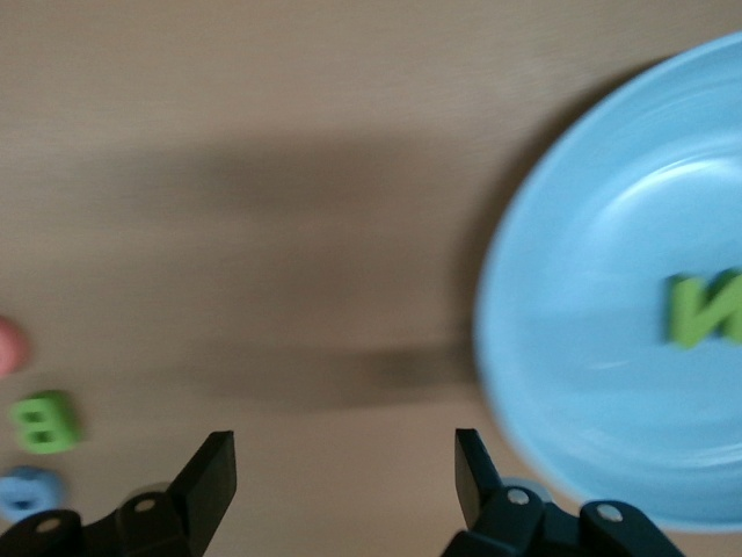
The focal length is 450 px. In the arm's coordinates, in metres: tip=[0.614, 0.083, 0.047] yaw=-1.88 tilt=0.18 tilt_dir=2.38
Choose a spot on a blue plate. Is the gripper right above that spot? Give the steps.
Blue plate: pixel (579, 291)
Going straight down, the gripper lands at: (358, 378)
Offset right in the image: about 0.093 m
Offset up in the image: about 0.047 m
Image right, in the arm's axes = (cos(yaw), sin(yaw)) = (cos(-1.88), sin(-1.88)) = (-0.304, -0.953)
Image up, in the arm's axes = (-sin(yaw), cos(yaw)) = (0.953, -0.304)
Move = offset right * image right + offset up * image up = 0.093 * (-0.304, -0.953) + 0.047 * (0.953, -0.304) = (0.017, -0.103) m
Goal = tip + move = (0.614, 0.083) + (0.017, -0.103) = (0.631, -0.020) m
Length of the move = sqrt(0.017^2 + (-0.103)^2) = 0.104 m
Lined up (within 0.02 m)? 0.104 >= 0.02, so no
